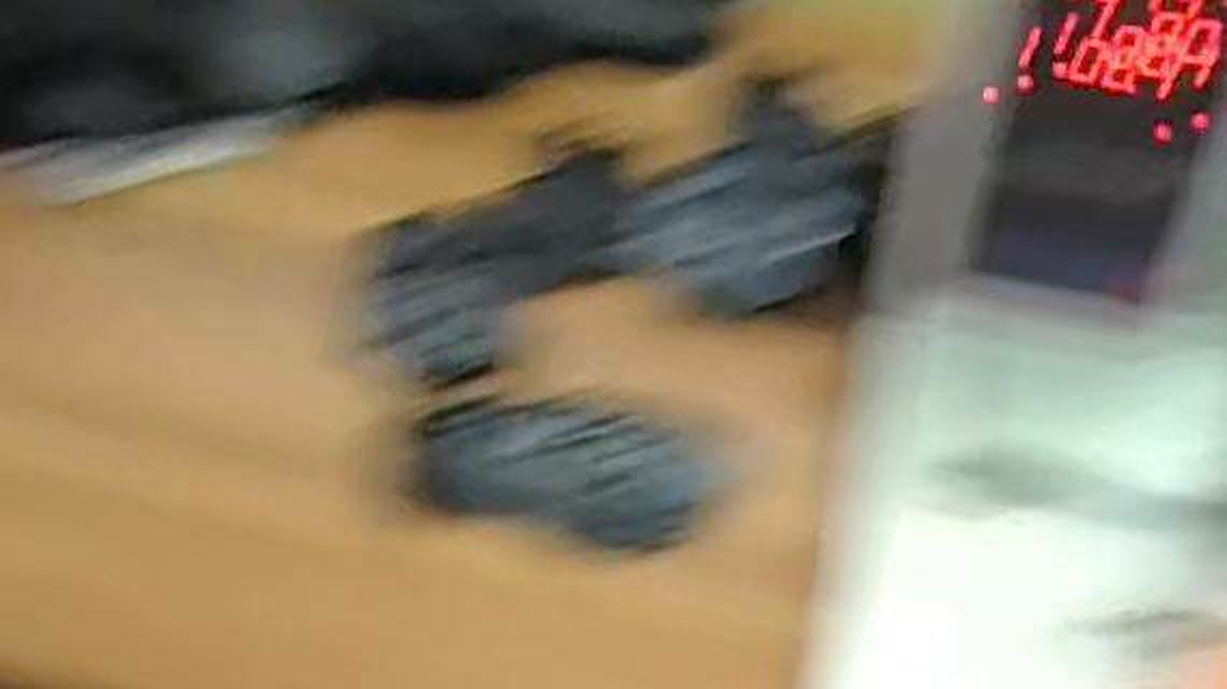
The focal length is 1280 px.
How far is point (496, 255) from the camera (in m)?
0.541
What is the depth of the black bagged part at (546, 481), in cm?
44.9
